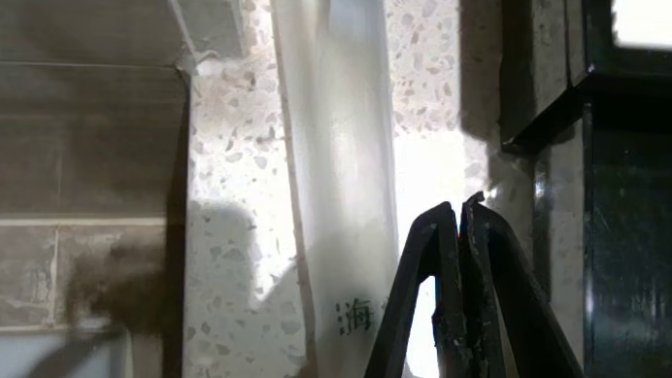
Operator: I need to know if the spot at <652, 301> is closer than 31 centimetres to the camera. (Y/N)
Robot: Y
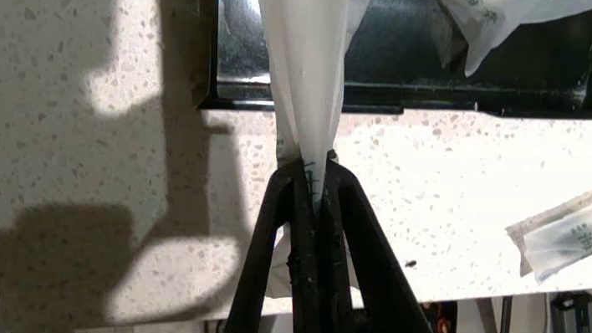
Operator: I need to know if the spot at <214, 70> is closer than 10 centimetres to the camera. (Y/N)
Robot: N
